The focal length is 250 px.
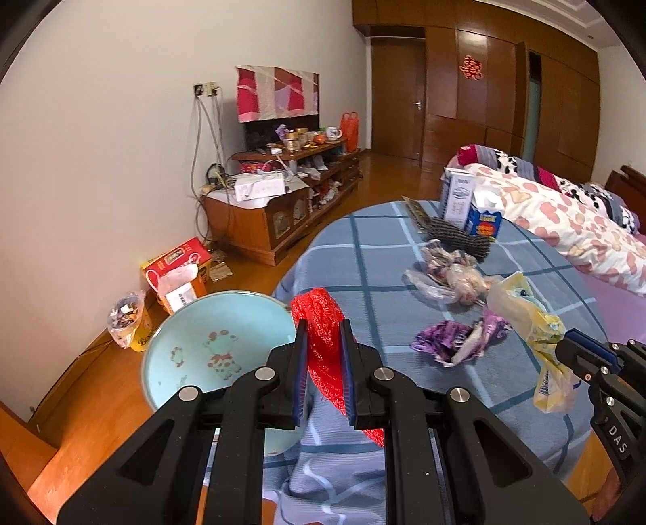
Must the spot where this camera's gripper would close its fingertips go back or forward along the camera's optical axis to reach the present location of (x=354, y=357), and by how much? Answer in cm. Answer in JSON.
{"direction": "back", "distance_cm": 4.3}

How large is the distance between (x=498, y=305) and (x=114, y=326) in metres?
1.274

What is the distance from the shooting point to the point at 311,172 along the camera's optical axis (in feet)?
4.814

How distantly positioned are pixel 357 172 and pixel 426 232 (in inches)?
78.86

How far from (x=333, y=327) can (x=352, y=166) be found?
2.219 metres

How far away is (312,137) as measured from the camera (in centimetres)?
157.3

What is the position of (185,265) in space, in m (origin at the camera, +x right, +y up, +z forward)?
(-0.627, 0.002, 1.015)

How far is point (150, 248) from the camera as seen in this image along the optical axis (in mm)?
1084

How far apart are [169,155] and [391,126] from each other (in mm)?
3471

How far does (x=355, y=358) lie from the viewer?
87 millimetres

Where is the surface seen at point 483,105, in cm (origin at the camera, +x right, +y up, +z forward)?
(202.5, 203.1, 218.4)

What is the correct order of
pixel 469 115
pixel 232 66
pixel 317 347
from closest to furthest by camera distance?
pixel 317 347 < pixel 232 66 < pixel 469 115

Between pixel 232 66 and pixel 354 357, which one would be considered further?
pixel 232 66

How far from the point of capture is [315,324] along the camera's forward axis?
0.108m

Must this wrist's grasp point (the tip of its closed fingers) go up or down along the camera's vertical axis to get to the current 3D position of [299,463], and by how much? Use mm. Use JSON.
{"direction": "down", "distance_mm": 209}

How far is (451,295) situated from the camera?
0.982 feet

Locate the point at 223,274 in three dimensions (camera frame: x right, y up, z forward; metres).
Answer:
(-0.560, -0.048, 1.318)

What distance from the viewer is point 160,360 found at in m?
0.276

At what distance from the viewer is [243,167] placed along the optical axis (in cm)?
144.8

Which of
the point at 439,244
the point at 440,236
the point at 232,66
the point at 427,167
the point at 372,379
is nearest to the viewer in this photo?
the point at 372,379

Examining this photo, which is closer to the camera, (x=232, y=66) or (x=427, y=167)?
(x=232, y=66)

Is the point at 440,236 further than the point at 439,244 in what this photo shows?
Yes

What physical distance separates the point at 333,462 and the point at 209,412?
8.17 inches

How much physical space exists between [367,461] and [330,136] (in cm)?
189.3

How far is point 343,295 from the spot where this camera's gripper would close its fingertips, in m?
0.200

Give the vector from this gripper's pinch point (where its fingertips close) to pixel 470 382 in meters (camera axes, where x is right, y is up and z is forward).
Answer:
(0.158, -0.091, 0.083)

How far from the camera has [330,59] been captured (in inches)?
82.10
